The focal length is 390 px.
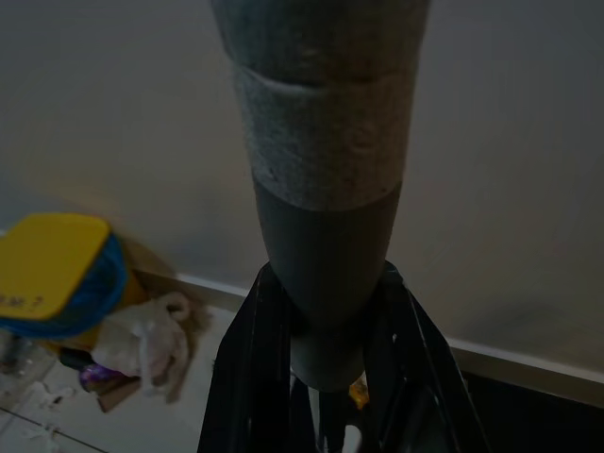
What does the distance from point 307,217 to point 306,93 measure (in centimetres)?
1.9

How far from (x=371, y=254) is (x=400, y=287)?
1.6 cm

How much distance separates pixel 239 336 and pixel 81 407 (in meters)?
0.965

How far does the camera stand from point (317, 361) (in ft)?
0.302

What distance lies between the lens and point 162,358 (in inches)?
32.16

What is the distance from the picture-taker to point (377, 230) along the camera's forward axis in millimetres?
65

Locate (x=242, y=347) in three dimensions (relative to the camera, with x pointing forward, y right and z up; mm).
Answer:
(67, -11, -21)

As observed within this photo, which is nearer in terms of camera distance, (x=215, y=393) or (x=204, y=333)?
(x=215, y=393)

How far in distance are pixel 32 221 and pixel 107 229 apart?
18.9 cm

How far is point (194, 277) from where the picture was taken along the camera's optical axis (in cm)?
90.2

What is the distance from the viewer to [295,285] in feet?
0.241

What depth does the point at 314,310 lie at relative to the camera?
0.077 m

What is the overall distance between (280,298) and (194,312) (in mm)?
922

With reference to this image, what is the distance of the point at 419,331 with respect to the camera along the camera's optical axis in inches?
2.78

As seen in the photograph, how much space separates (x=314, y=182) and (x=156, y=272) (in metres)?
0.965

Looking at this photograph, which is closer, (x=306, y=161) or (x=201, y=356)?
(x=306, y=161)

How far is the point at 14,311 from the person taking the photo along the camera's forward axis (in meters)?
0.693

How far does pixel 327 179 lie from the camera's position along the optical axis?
6.1 cm

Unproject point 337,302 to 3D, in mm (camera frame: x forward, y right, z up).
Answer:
(74, 6, -15)

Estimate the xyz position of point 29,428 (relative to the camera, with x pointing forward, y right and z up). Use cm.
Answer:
(80.5, -58.3, -43.1)

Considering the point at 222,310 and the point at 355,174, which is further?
the point at 222,310
